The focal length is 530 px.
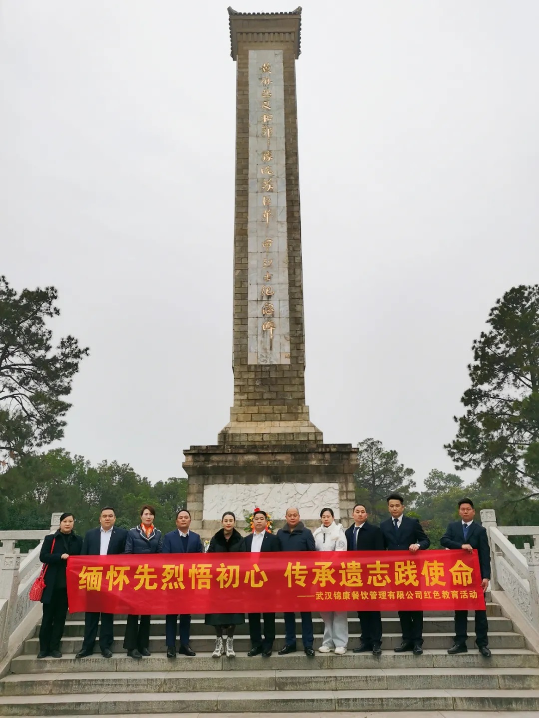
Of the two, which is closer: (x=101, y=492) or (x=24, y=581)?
(x=24, y=581)

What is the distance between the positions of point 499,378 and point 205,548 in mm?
13429

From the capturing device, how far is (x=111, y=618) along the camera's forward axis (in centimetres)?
469

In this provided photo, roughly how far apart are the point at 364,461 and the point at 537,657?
31018 mm

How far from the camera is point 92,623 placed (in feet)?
15.1

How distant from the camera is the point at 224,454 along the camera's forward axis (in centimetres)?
892

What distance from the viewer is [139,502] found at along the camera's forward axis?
116ft

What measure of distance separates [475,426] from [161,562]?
14.9m

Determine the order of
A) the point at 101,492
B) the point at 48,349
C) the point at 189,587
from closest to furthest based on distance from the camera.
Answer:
the point at 189,587, the point at 48,349, the point at 101,492

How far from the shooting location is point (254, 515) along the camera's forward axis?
487cm

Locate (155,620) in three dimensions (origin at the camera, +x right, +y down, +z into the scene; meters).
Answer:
(-1.13, 2.60, 5.21)

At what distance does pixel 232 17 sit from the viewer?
1249 centimetres

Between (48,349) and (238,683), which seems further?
(48,349)

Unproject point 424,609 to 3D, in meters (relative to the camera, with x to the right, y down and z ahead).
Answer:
(1.38, 2.23, 4.66)

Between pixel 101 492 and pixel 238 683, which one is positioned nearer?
pixel 238 683

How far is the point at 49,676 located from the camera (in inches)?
170

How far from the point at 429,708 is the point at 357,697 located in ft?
1.77

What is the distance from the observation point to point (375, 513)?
32.0 m

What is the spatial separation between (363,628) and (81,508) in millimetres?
23876

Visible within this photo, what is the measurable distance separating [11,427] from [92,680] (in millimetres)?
14145

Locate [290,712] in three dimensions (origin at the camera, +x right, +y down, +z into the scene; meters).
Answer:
(0.15, 2.60, 3.86)

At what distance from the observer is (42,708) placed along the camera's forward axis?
3.97 m

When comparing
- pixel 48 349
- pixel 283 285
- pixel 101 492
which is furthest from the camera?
pixel 101 492
